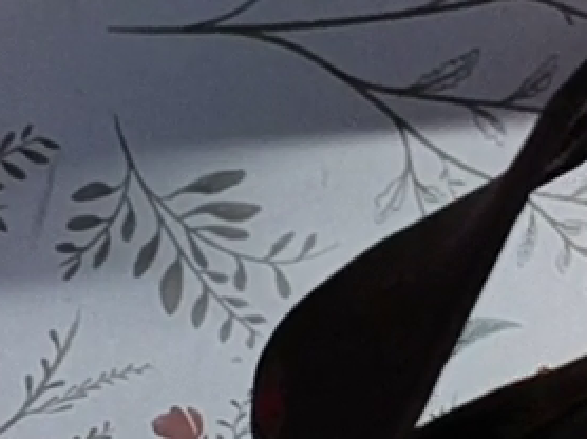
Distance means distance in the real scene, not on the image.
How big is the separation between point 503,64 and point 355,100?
0.115 feet

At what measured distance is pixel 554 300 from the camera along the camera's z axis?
0.176 m

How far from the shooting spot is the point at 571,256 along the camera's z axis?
0.173 metres

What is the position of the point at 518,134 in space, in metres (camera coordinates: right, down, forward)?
(0.050, -0.019, 0.154)

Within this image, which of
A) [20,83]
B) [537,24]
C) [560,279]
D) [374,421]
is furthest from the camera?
[560,279]

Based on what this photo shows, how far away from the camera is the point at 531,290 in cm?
17.2

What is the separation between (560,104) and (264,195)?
0.235ft

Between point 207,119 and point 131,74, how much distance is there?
0.054 ft

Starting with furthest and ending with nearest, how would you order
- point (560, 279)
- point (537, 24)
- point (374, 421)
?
point (560, 279), point (537, 24), point (374, 421)

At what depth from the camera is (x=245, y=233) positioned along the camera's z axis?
0.461 ft

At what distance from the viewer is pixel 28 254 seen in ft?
0.418

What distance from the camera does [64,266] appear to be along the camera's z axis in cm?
13.1

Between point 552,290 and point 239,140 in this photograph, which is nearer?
point 239,140

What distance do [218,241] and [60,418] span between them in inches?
1.98

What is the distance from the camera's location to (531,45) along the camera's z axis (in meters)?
0.148

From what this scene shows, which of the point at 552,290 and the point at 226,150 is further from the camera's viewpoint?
the point at 552,290

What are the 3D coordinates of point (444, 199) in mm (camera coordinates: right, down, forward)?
(33, -4, 153)

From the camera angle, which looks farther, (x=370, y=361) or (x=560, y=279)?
(x=560, y=279)

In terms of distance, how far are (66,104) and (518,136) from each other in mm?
96

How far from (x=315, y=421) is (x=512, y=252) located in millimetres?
89

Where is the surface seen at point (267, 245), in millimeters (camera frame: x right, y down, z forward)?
(-5, 5, 143)

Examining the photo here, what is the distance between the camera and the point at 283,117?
0.443 ft

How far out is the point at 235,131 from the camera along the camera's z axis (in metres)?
0.133
